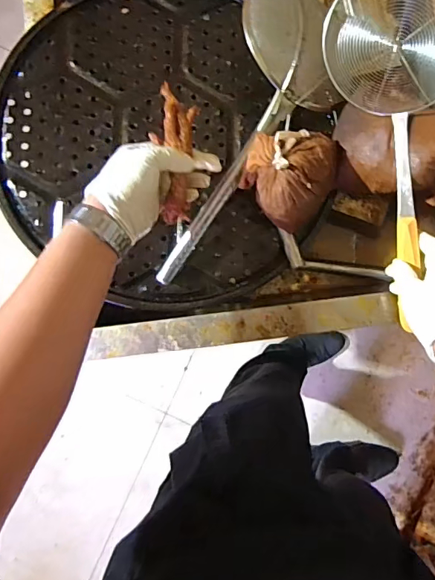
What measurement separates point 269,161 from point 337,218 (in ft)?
0.690

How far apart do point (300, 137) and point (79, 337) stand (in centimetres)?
31.3

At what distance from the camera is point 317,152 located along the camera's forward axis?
50.0 cm

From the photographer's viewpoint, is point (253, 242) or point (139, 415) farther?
point (139, 415)

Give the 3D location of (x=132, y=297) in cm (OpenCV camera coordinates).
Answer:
(-10.3, 0.3, 62.2)

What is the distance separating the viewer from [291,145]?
50.0cm

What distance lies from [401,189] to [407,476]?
1.118 m

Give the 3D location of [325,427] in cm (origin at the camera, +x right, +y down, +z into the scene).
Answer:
(32.5, 38.2, 134.8)

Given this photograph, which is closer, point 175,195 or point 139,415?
point 175,195

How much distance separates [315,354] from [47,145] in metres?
0.951

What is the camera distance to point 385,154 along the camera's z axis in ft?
1.613

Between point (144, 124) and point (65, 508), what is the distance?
4.033ft

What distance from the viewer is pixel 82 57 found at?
601mm

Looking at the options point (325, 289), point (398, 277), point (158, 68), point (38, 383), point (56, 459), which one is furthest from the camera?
point (56, 459)

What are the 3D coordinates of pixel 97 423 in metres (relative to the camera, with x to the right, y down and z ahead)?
(-0.333, 0.372, 1.506)

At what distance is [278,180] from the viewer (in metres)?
0.492

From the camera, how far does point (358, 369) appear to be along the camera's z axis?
1.320 meters

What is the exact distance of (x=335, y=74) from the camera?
50.2cm

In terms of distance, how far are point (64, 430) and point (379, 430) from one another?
0.912 metres

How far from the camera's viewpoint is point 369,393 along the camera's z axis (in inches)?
52.24

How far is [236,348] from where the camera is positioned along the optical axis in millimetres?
1394

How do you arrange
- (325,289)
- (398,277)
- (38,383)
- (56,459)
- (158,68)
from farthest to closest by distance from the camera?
(56,459) > (325,289) > (158,68) > (398,277) > (38,383)

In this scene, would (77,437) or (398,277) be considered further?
(77,437)
